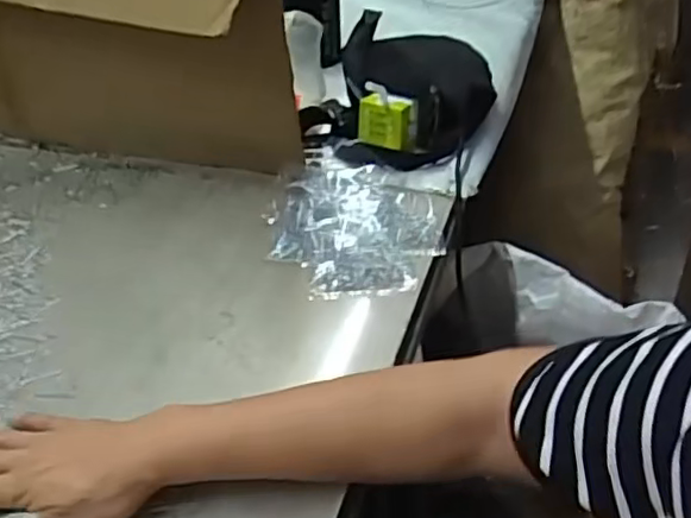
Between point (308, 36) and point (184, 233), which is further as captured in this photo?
point (308, 36)

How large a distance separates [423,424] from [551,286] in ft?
1.399

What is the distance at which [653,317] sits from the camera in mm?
732

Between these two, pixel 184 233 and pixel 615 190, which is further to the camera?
pixel 615 190

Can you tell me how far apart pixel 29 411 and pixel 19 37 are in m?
0.445

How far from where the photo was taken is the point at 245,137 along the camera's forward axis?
791mm

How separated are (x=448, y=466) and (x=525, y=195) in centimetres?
132.1

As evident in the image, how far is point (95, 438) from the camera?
0.479 meters

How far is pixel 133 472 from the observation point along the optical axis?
0.446 meters

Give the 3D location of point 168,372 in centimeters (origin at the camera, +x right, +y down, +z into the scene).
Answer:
(-14.0, 9.0, 58.3)

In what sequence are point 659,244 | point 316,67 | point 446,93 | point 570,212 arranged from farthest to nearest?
point 659,244, point 570,212, point 316,67, point 446,93

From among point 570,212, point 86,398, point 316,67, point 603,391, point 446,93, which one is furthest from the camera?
point 570,212

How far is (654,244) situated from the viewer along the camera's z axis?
219.8 centimetres

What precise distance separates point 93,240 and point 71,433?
26.0 cm

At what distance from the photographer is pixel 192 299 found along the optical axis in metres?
0.640

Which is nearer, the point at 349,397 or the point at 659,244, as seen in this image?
the point at 349,397

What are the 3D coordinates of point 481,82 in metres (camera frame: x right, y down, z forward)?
(0.165, -0.215, 0.883)

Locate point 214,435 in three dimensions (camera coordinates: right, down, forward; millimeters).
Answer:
(-80, 108, 451)

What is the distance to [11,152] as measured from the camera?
88.3 centimetres

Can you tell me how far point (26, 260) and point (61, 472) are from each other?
0.298 m

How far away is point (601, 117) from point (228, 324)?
51.77 inches

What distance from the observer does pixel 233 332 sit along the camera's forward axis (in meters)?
0.611

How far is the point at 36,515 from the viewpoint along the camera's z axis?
0.453 m
